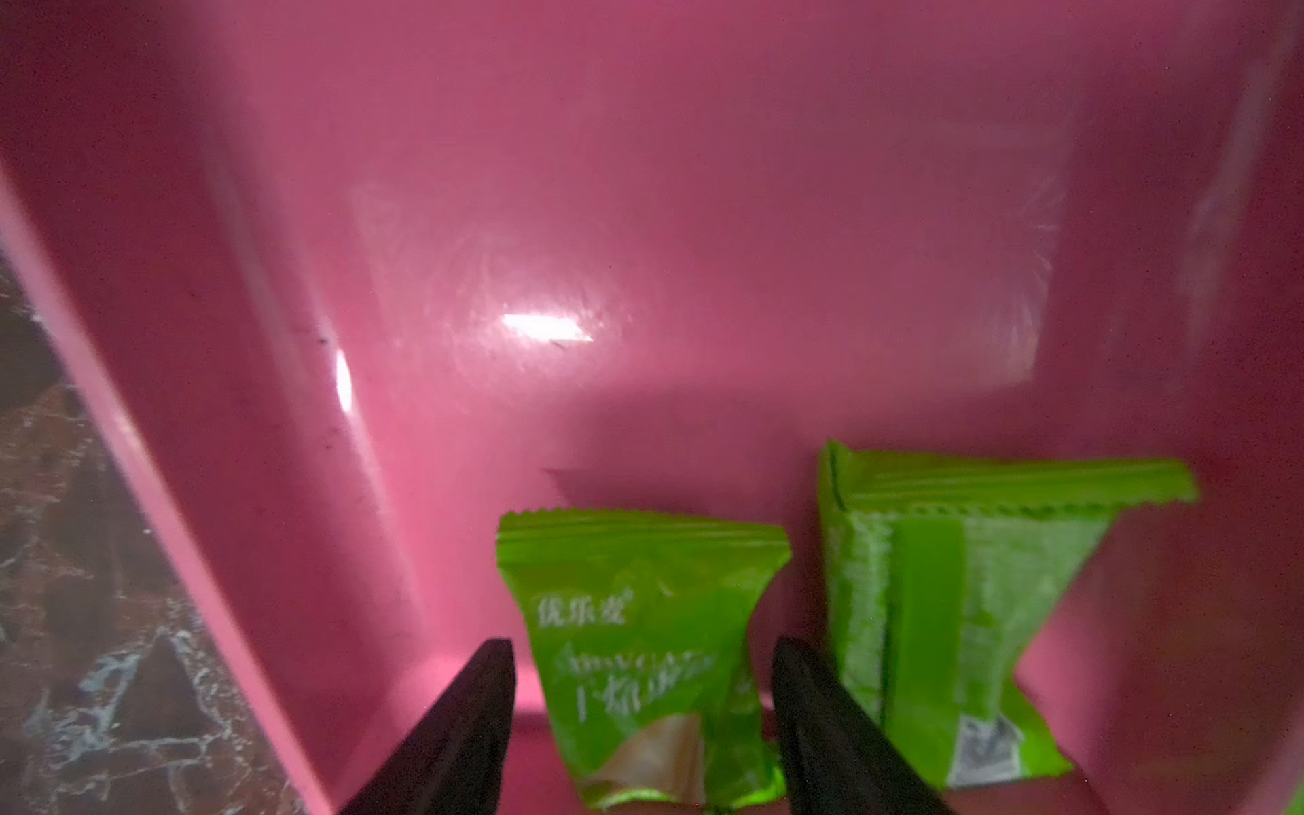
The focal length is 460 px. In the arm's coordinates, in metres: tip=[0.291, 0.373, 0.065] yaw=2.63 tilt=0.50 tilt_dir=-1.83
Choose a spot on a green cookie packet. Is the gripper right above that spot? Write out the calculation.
Green cookie packet: pixel (635, 635)
Going straight down, the gripper lands at: (643, 662)
Offset right in the image ≈ 0.000 m
Offset up in the image ≈ 0.012 m
Image right, in the arm's axes = (cos(yaw), sin(yaw)) = (cos(2.63), sin(2.63)) = (-0.872, 0.490)
Image up, in the arm's axes = (-sin(yaw), cos(yaw)) = (-0.490, -0.872)
Move = offset right · image right + offset up · image up = 0.000 · (-0.872, 0.490) + 0.012 · (-0.490, -0.872) = (-0.006, -0.010) m
New position = tip + move = (0.291, 0.373) + (-0.006, -0.010) = (0.285, 0.363) m
Distance to move = √((-0.006)² + (-0.010)²) = 0.012 m
Lined up (within 0.02 m)? 0.012 < 0.02, so yes
